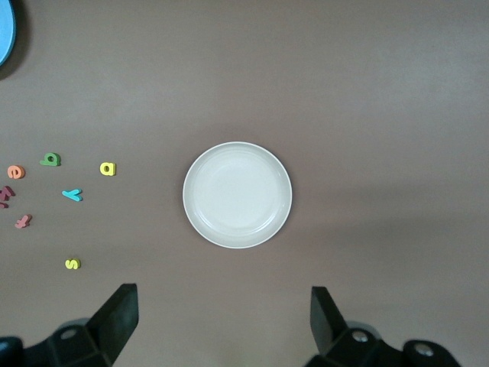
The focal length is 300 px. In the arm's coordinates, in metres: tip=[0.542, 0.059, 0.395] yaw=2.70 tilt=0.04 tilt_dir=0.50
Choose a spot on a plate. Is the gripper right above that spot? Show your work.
Plate: at (237, 186)
Going straight down, the gripper lands at: (244, 184)
Gap right in the image ≈ -0.012 m
Gap up in the image ≈ -0.005 m
Image right, in the arm's axes = (cos(yaw), sin(yaw)) = (cos(2.70), sin(2.70)) = (-0.904, 0.427)
Image up, in the arm's axes = (-sin(yaw), cos(yaw)) = (-0.427, -0.904)
Move = gap right × image right + gap up × image up = -0.012 × (-0.904, 0.427) + (-0.005) × (-0.427, -0.904) = (0.013, -0.001) m
New position = tip + move = (0.542, 0.059) + (0.013, -0.001) = (0.555, 0.058) m
Length of the move = √(0.013² + (-0.001)²) = 0.013 m
Lined up (within 0.02 m)? 0.013 < 0.02, so yes
